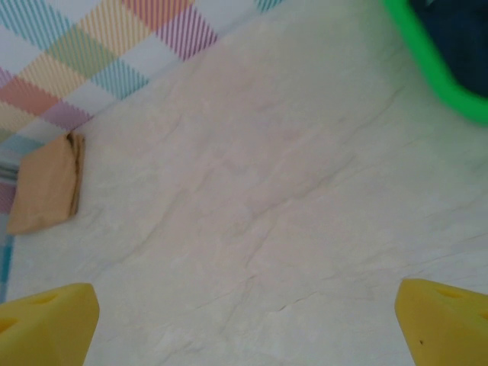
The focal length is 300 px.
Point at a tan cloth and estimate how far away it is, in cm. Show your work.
Pixel: (46, 198)
Edges: (39, 230), (59, 136)
Size in the image = √((59 − 39)² + (230 − 136)²) = 96 px
Physical size ≈ 20.9 cm
Distance from the camera = focal length × physical size / size in the image = 300 × 20.9 / 96 = 65.3 cm
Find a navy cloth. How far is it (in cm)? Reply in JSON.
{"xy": [456, 23], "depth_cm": 31.2}
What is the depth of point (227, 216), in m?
0.438
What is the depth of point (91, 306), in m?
0.092
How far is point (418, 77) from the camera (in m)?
0.358
